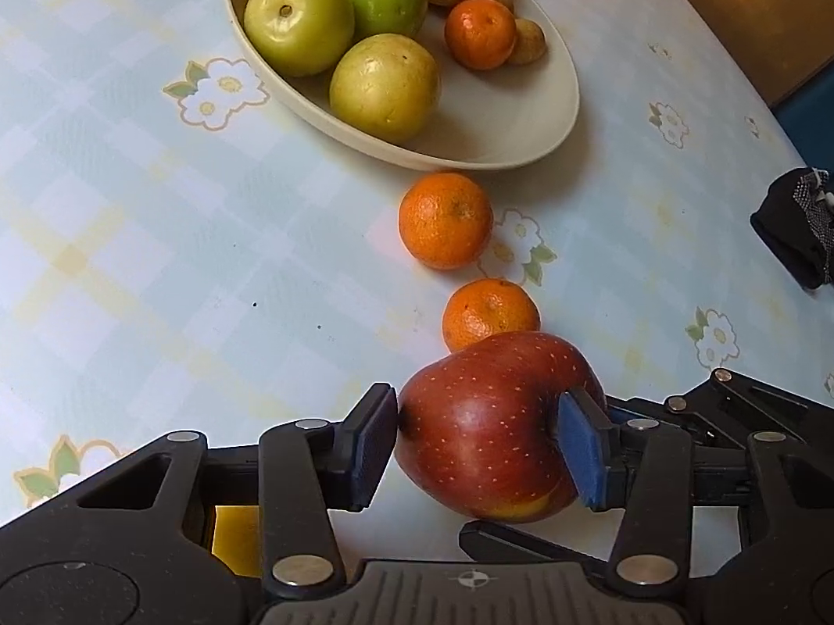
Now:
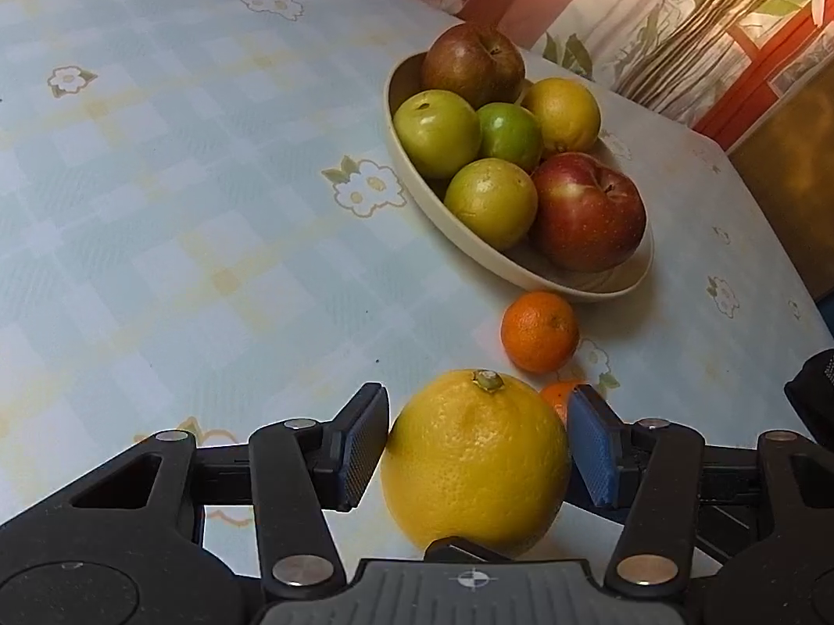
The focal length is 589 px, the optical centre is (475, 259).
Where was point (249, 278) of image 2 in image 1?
[95, 248]
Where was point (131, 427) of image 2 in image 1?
[11, 466]
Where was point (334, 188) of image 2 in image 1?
[179, 105]
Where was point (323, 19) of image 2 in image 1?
out of view
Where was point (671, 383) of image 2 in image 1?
[619, 241]
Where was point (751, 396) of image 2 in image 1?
[714, 234]
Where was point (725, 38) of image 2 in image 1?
out of view
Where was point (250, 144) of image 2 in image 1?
[79, 85]
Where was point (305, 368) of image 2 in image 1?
[174, 338]
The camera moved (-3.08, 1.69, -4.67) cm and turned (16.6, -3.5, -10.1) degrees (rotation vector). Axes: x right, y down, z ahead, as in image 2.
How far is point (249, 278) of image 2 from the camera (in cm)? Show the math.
Same point in image 1: (95, 248)
Lens distortion: too large to triangulate
Depth ~ 22.1 cm
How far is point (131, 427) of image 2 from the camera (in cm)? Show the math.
Same point in image 1: (11, 466)
Lens distortion: too large to triangulate
Depth ~ 16.1 cm
